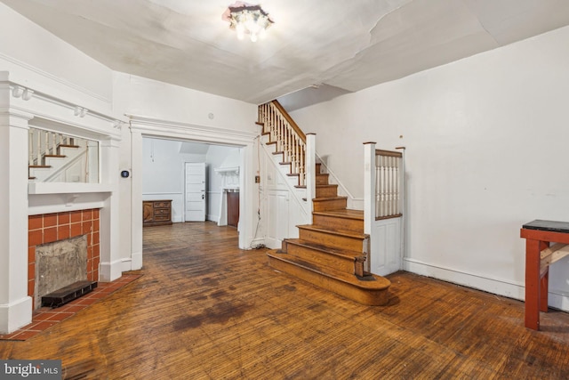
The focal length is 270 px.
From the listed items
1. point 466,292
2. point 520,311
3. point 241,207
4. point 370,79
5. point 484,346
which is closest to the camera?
point 484,346

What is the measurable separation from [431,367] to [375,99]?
3.54m

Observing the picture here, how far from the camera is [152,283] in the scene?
11.2 feet

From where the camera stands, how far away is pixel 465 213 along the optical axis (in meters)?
3.26

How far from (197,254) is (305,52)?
3.70m

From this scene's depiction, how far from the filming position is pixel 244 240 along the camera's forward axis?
5.14 m

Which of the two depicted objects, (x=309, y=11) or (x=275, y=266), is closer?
(x=309, y=11)

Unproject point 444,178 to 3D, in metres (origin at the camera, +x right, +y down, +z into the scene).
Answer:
(2.07, -0.15, 3.45)

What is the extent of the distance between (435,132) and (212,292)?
346cm

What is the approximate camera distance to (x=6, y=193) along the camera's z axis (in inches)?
88.1

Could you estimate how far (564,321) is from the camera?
7.91ft

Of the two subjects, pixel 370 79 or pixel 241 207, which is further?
pixel 241 207

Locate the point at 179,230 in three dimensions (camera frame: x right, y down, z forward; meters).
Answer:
(-2.96, 1.12, 7.47)

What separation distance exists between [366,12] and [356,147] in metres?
2.33

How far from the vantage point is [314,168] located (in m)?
4.16

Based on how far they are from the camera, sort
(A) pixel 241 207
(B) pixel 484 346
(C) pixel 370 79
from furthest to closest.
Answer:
(A) pixel 241 207, (C) pixel 370 79, (B) pixel 484 346

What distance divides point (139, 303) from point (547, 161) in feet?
14.7

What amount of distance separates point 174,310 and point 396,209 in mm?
3045

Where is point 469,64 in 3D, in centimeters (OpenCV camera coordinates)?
(222, -150, 319)

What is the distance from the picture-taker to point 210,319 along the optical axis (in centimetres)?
250

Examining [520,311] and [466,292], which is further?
[466,292]

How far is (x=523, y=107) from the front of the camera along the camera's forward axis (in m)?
2.82

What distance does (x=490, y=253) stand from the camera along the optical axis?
307cm
